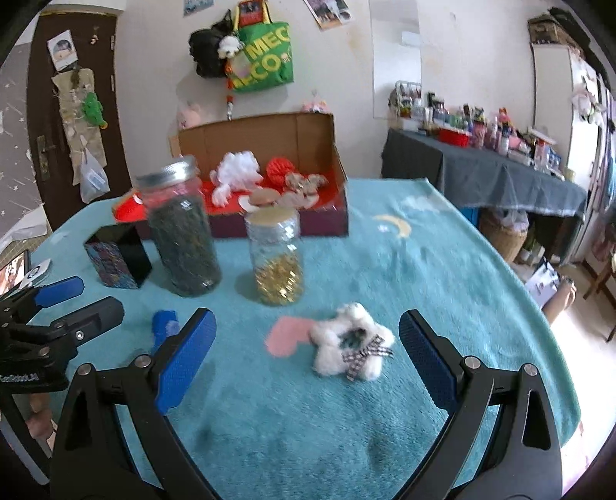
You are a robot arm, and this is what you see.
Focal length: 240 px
Query: Let me know the depth of the spot at (173, 178). Answer in mm. Reply in plain English.
Result: About 157 millimetres.
Query: Checking: how far is the spot at (387, 163) from my camera right now, in mm? Reply in plain English.
Result: It's roughly 1244 millimetres from the lens.
Query: Who is nearer to the camera, the spot at (444, 418) or the spot at (367, 101)? Reply in plain English.
Result: The spot at (444, 418), it seems.
Query: The spot at (394, 292) — depth, in mm? Reply in plain English.
Result: That's 210 millimetres.
Query: Distance of the spot at (328, 284) from the lens, in mm? Reply in plain English.
Result: About 225 millimetres from the camera.
Query: Report the depth value at the spot at (222, 252). Answer in mm. Reply in plain English.
Result: It's 279 millimetres away.
